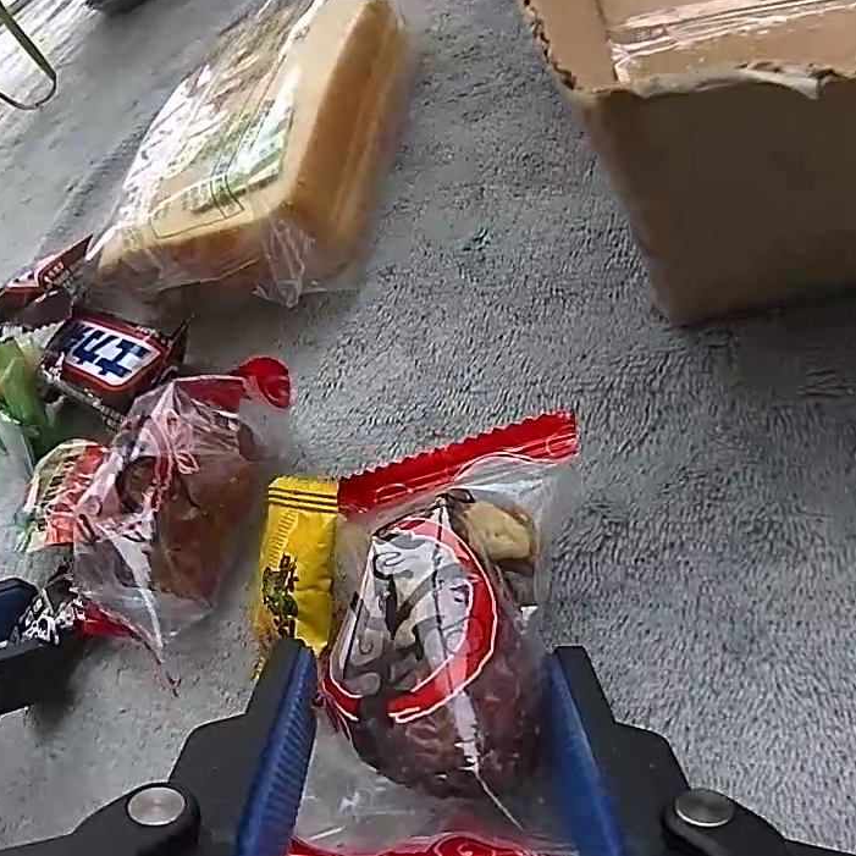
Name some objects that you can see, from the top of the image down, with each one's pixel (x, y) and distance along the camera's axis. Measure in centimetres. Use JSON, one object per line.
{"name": "brown candy bar", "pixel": [103, 363], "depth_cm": 20.0}
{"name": "yellow candy wrapper", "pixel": [293, 596], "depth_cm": 13.7}

